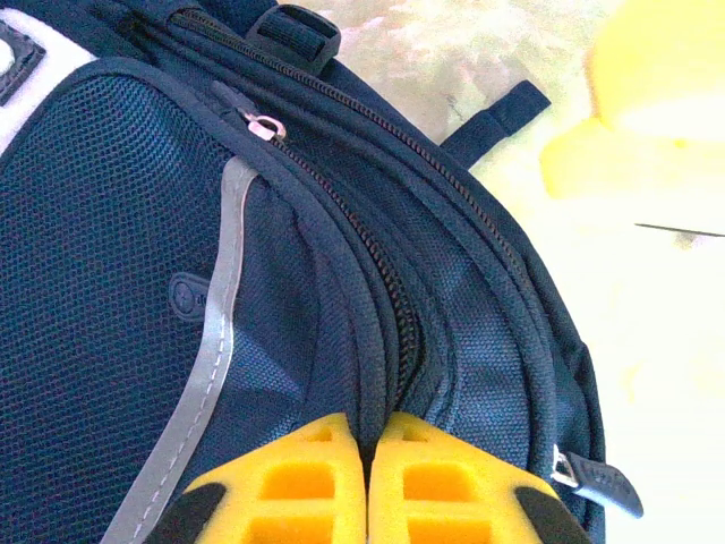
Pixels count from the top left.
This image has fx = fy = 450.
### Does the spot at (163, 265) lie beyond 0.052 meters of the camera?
yes

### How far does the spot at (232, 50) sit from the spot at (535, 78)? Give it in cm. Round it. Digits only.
24

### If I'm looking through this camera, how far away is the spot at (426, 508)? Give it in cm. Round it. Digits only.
6

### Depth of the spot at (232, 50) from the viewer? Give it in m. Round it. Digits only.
0.13

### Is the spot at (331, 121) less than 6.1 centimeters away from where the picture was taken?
no

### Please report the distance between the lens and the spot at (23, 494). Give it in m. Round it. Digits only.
0.14

